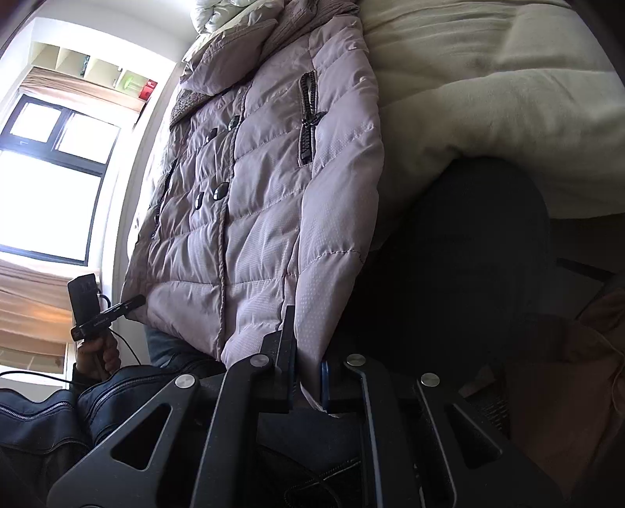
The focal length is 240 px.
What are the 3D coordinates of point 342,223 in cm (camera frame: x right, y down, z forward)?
(1.5, -1.1, 9.9)

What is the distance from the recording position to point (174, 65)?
136.0 centimetres

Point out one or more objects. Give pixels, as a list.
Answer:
- jacket (254, 203)
- bright window (51, 167)

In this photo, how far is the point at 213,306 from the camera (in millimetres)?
226

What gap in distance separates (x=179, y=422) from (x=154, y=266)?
0.375 m

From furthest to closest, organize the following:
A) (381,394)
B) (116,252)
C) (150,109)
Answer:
(150,109) > (116,252) > (381,394)

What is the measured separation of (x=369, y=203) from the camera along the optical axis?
0.098 metres

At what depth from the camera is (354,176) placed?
10.2 cm

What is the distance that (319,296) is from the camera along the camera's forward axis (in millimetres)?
93

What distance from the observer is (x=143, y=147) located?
3.987 feet

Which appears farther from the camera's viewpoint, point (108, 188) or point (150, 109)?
point (108, 188)

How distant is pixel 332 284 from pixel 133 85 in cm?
281.8

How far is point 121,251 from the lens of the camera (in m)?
1.175

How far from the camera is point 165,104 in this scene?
1330 millimetres

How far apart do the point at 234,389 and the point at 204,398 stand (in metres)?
0.012

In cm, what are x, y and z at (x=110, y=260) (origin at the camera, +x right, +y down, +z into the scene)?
(-132.4, 6.4, 123.4)

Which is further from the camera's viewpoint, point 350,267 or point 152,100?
point 152,100
